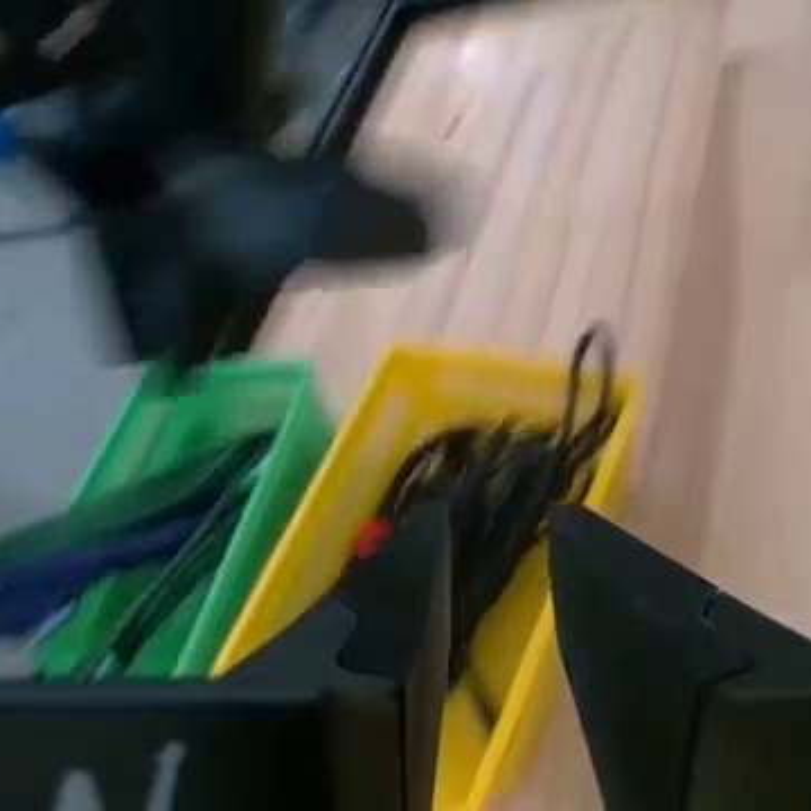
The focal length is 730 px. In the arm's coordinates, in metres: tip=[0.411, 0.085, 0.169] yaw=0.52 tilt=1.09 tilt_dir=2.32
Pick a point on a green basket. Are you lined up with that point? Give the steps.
Green basket: pixel (246, 397)
Spot straight below the gripper: (686, 789)
Gap right in the picture ≈ -0.174 m
Gap up in the picture ≈ 0.191 m
Picture right, in the arm's axes = (cos(yaw), sin(yaw)) = (cos(0.52), sin(0.52)) = (0.868, 0.497)
Picture up, in the arm's axes = (-sin(yaw), cos(yaw)) = (-0.497, 0.868)
Move = gap right * picture right + gap up * picture up = -0.174 * (0.868, 0.497) + 0.191 * (-0.497, 0.868) = (-0.246, 0.079) m
New position = tip + move = (0.411, 0.085) + (-0.246, 0.079) = (0.165, 0.164) m
Length of the move = sqrt((-0.246)^2 + 0.079^2) = 0.258 m
Lined up (within 0.02 m)? 0.258 >= 0.02, so no
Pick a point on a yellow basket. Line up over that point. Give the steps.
Yellow basket: pixel (438, 390)
Spot straight below the gripper: (686, 789)
Gap right in the picture ≈ -0.064 m
Gap up in the picture ≈ 0.151 m
Picture right, in the arm's axes = (cos(yaw), sin(yaw)) = (cos(0.52), sin(0.52)) = (0.868, 0.497)
Picture up, in the arm's axes = (-sin(yaw), cos(yaw)) = (-0.497, 0.868)
Move = gap right * picture right + gap up * picture up = -0.064 * (0.868, 0.497) + 0.151 * (-0.497, 0.868) = (-0.131, 0.099) m
New position = tip + move = (0.411, 0.085) + (-0.131, 0.099) = (0.280, 0.184) m
Length of the move = sqrt((-0.131)^2 + 0.099^2) = 0.164 m
Already lined up (within 0.02 m)? 0.164 >= 0.02, so no
